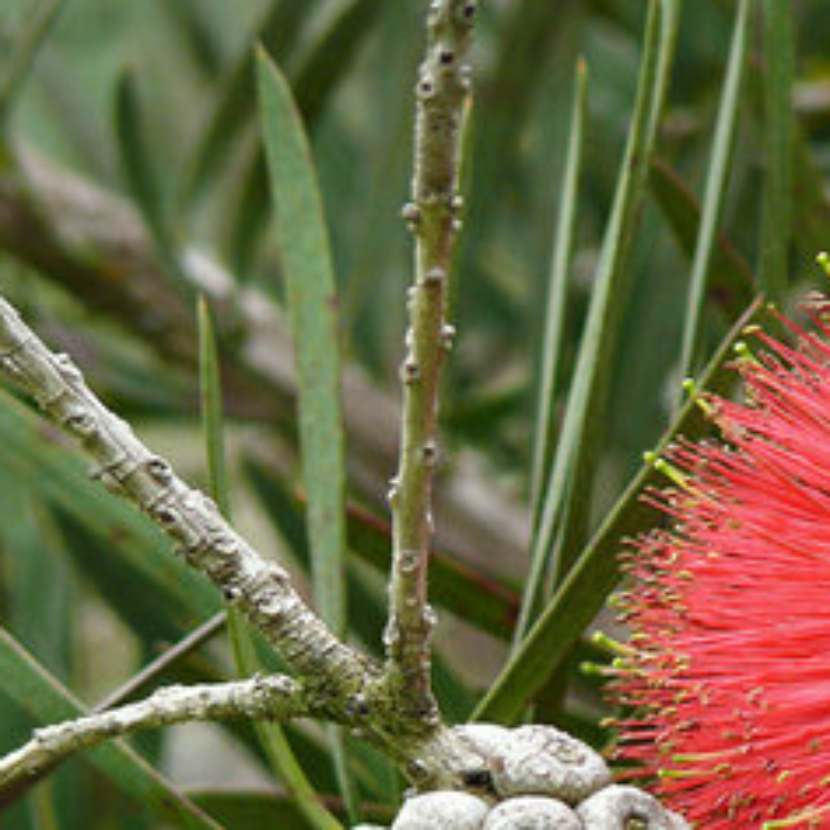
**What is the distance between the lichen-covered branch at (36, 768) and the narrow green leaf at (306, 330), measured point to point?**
4.2 cm

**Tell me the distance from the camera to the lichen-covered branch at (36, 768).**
19.3 cm

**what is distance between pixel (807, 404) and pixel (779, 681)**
1.8 cm

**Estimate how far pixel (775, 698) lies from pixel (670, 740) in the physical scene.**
1.0 cm

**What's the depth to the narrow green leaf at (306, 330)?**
22.0 cm

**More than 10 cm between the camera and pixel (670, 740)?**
yes

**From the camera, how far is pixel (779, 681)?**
20.5 cm

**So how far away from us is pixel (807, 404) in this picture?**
20.8 cm

